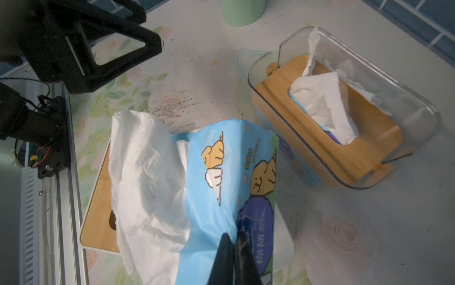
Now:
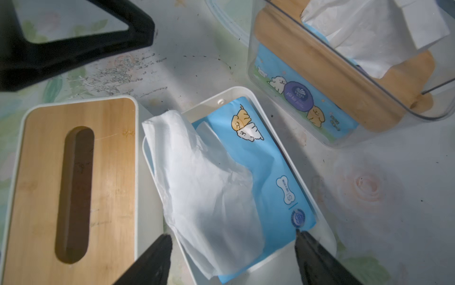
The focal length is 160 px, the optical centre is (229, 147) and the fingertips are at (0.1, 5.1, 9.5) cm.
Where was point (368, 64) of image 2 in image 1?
[336, 132]
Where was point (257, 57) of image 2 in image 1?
[256, 113]
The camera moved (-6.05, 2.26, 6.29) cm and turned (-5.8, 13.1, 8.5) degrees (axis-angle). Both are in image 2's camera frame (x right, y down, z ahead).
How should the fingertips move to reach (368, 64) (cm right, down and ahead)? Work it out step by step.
In image 1: (336, 132)
Lens distortion: small
With the camera's turn undone = (336, 132) rotated by (5.8, -13.1, -8.5) degrees = (287, 106)
Shift in x = 287 − 368 = -81 px
Pixels from centre = 287 − 229 = 58 px
Depth = (focal length × move right − pixels from centre × move ahead) ÷ shift = (160 × (-6.05) − 58 × 6.29) ÷ (-81) = (-968 − 364.82) ÷ (-81) = -1332.82 ÷ (-81) = 16.5 cm
Right of the camera ≈ 14.4 cm
Down from the camera ≈ -7.9 cm
Offset = (right, down, depth) − fingertips = (14.4, -7.9, 16.5) − (0.1, 5.1, 9.5) = (14.3, -13.0, 7.0) cm
Between the fingers? no
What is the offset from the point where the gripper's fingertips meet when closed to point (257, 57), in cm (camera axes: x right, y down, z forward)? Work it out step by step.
In image 1: (256, 113)
Lens distortion: small
With the camera's turn undone = (256, 113) rotated by (5.8, -13.1, -8.5) degrees = (213, 95)
Shift in x = 213 − 257 = -44 px
Pixels from centre = 213 − 229 = -16 px
Depth = (focal length × move right − pixels from centre × move ahead) ÷ shift = (160 × (-6.05) − (-16) × 6.29) ÷ (-44) = (-968 − (-100.64)) ÷ (-44) = -867.36 ÷ (-44) = 19.7 cm
Right of the camera ≈ 3.5 cm
Down from the camera ≈ -10.3 cm
Offset = (right, down, depth) − fingertips = (3.5, -10.3, 19.7) − (0.1, 5.1, 9.5) = (3.4, -15.4, 10.2) cm
Between the fingers? no
